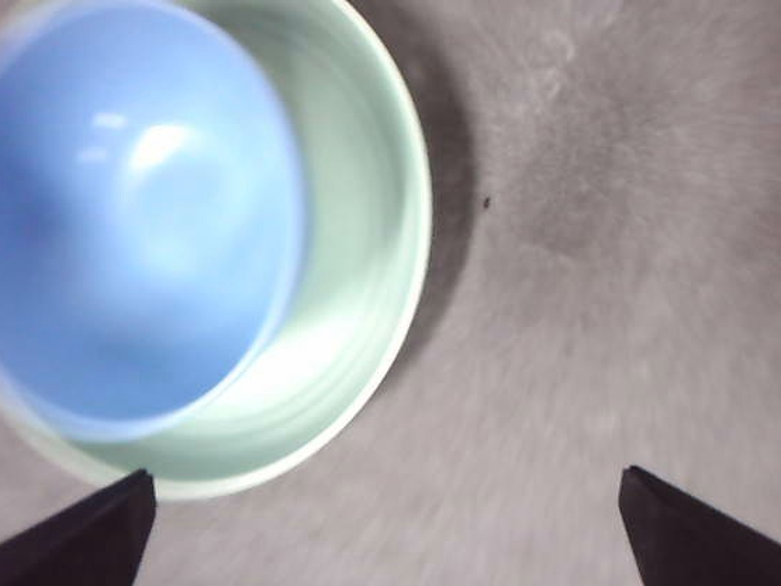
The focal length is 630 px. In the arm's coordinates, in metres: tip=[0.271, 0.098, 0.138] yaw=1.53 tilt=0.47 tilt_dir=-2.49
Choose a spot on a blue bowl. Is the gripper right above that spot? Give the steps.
Blue bowl: pixel (124, 210)
Going straight down, the gripper lands at: (483, 413)
Gap right in the picture ~ -0.146 m
Gap up in the picture ~ 0.077 m
Picture right, in the arm's axes = (cos(yaw), sin(yaw)) = (cos(1.53), sin(1.53)) = (0.041, 0.999)
Picture up, in the arm's axes = (-sin(yaw), cos(yaw)) = (-0.999, 0.041)
Move = gap right * picture right + gap up * picture up = -0.146 * (0.041, 0.999) + 0.077 * (-0.999, 0.041) = (-0.083, -0.143) m
Goal = tip + move = (0.271, 0.098) + (-0.083, -0.143) = (0.188, -0.045) m
Length of the move = sqrt((-0.083)**2 + (-0.143)**2) = 0.165 m
Lined up (within 0.02 m)? 0.165 >= 0.02, so no
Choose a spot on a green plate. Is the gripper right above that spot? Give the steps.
Green plate: pixel (339, 83)
Going straight down, the gripper lands at: (483, 413)
Gap right in the picture ~ -0.055 m
Gap up in the picture ~ 0.122 m
Picture right, in the arm's axes = (cos(yaw), sin(yaw)) = (cos(1.53), sin(1.53)) = (0.041, 0.999)
Picture up, in the arm's axes = (-sin(yaw), cos(yaw)) = (-0.999, 0.041)
Move = gap right * picture right + gap up * picture up = -0.055 * (0.041, 0.999) + 0.122 * (-0.999, 0.041) = (-0.124, -0.050) m
Goal = tip + move = (0.271, 0.098) + (-0.124, -0.050) = (0.147, 0.048) m
Length of the move = sqrt((-0.124)**2 + (-0.050)**2) = 0.134 m
Lined up (within 0.02 m)? 0.134 >= 0.02, so no
